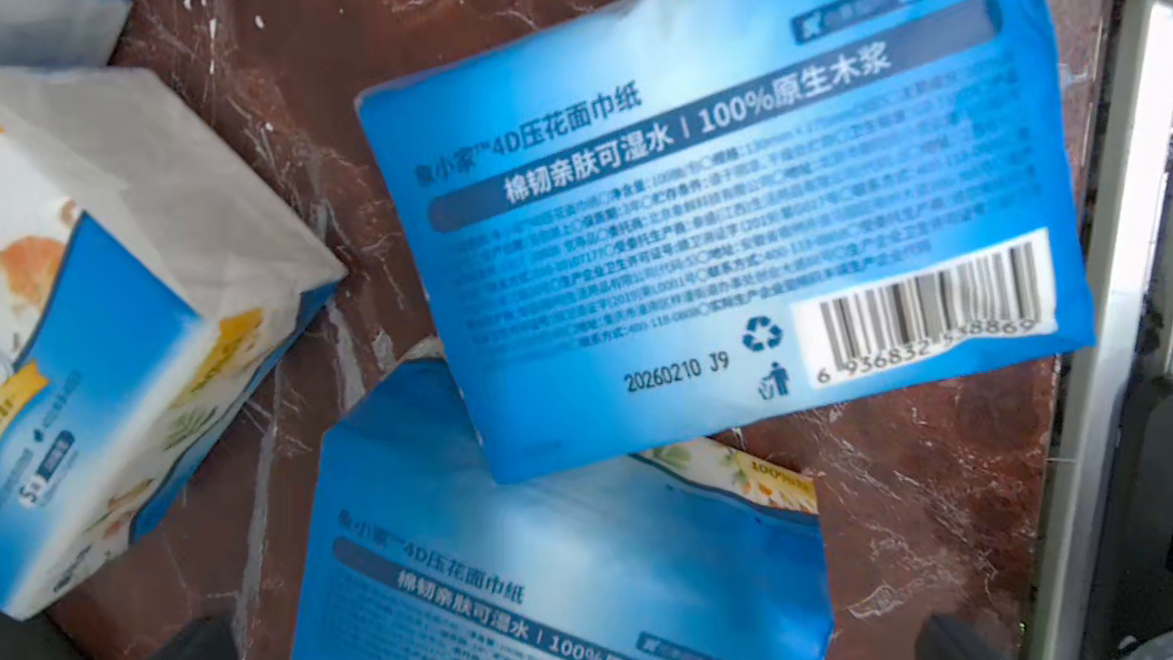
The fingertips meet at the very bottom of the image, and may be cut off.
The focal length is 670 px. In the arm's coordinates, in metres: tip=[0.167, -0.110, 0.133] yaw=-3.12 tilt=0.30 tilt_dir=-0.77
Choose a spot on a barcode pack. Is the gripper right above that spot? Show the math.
Barcode pack: at (565, 575)
Spot straight below the gripper: (638, 447)
Gap right in the picture: about -0.018 m
Gap up in the picture: about -0.034 m
Picture right, in the arm's axes = (cos(yaw), sin(yaw)) = (cos(-3.12), sin(-3.12)) = (-1.000, -0.022)
Picture up, in the arm's axes = (-sin(yaw), cos(yaw)) = (0.022, -1.000)
Move = gap right * picture right + gap up * picture up = -0.018 * (-1.000, -0.022) + (-0.034) * (0.022, -1.000) = (0.017, 0.034) m
Goal = tip + move = (0.167, -0.110) + (0.017, 0.034) = (0.184, -0.076) m
Distance to move = sqrt(0.017^2 + 0.034^2) = 0.038 m
Lined up (within 0.02 m)? 0.038 >= 0.02, so no
